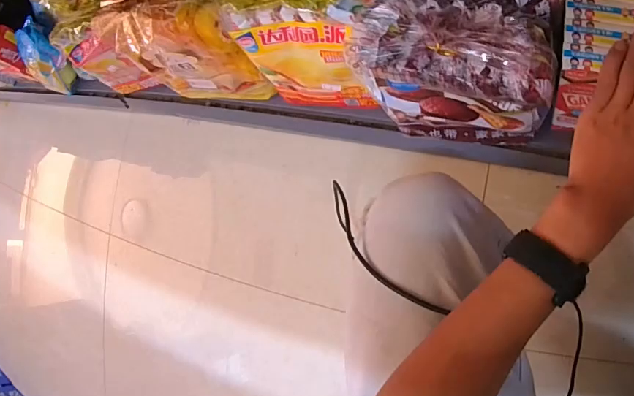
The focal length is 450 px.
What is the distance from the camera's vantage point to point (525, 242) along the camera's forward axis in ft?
0.947

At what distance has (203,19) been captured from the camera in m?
0.459

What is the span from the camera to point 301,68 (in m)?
0.463

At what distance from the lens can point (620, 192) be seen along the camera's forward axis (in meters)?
0.260

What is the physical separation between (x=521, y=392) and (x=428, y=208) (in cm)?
19.3

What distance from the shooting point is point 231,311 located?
2.734ft

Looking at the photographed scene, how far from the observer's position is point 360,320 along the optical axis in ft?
1.321

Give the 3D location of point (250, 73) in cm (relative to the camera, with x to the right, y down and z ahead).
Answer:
(-9.2, -15.4, 56.1)

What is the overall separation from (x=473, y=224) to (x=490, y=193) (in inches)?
10.75

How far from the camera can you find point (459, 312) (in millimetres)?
282

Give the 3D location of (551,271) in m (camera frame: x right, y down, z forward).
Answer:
(0.153, 0.051, 0.268)

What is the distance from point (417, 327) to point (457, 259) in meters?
0.074

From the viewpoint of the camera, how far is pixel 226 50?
0.510 metres

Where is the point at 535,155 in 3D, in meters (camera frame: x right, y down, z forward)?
(0.242, -0.048, 0.459)

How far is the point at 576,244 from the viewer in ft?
0.865
